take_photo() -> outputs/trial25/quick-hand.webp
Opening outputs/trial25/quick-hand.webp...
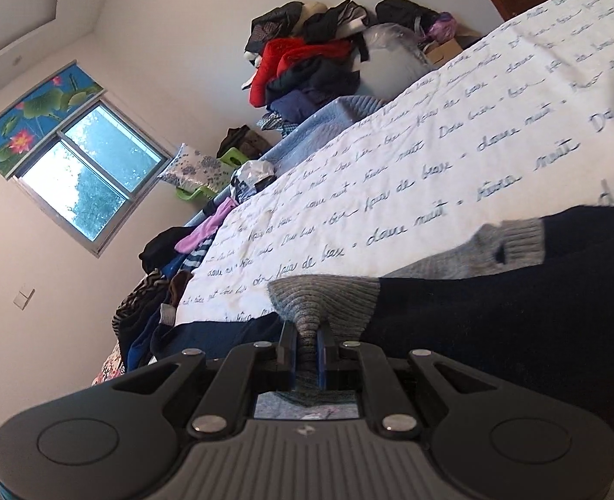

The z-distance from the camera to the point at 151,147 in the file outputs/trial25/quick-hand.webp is 2.56 m.
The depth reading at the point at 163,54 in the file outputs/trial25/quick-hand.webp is 2.35 m.
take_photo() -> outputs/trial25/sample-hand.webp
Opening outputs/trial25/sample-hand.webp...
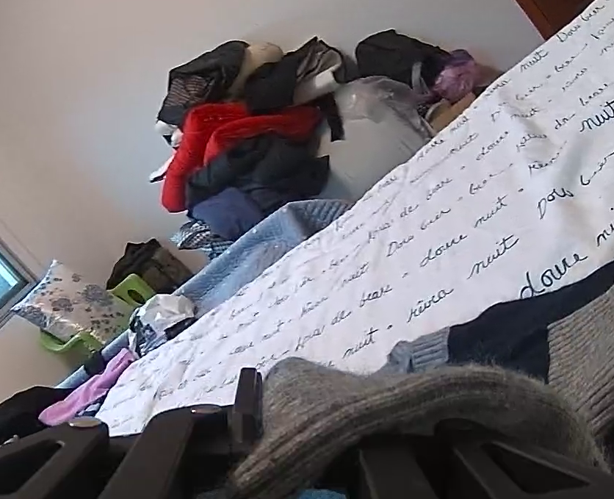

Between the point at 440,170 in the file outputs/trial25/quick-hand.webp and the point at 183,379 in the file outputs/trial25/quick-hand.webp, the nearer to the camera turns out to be the point at 183,379 in the file outputs/trial25/quick-hand.webp.
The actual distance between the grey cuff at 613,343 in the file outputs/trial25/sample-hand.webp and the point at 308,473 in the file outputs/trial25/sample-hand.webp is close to 0.17 m.
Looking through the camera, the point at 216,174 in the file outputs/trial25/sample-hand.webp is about 1.98 m away.
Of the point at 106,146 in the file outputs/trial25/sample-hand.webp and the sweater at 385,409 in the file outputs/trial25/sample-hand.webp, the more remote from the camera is the point at 106,146 in the file outputs/trial25/sample-hand.webp.
